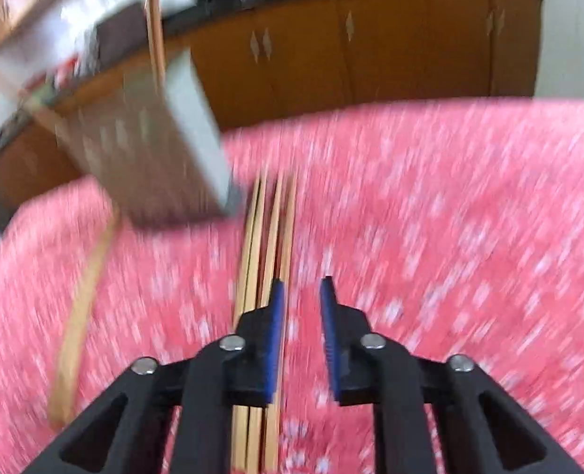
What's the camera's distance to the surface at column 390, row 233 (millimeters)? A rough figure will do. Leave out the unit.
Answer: 216
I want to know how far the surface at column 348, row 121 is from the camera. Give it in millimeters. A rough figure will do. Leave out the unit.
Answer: 333
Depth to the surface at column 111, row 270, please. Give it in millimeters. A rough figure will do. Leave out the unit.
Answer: 259
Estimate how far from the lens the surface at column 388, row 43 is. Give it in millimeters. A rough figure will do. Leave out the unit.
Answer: 1072
